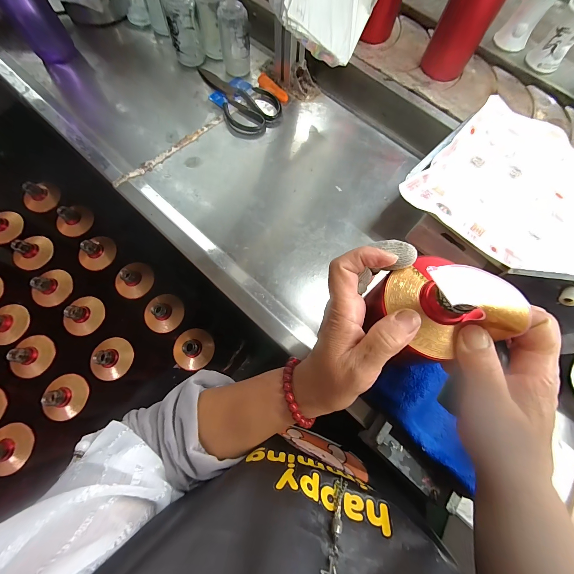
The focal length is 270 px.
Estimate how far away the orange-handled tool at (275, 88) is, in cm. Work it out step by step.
Opposite edges: (258, 76), (287, 102)
Actual span across the line of sight ≈ 7.6 cm
Span in pixels = √((287 − 258)² + (102 − 76)²) = 39 px
Distance = focal length × actual span ÷ span in pixels = 270 × 7.6 ÷ 39 = 52.6 cm
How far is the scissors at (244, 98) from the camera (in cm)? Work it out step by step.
Opposite edges: (200, 75), (281, 104)
Actual span across the line of sight ≈ 16.6 cm
Span in pixels = √((281 − 200)² + (104 − 75)²) = 86 px
Distance = focal length × actual span ÷ span in pixels = 270 × 16.6 ÷ 86 = 52.1 cm
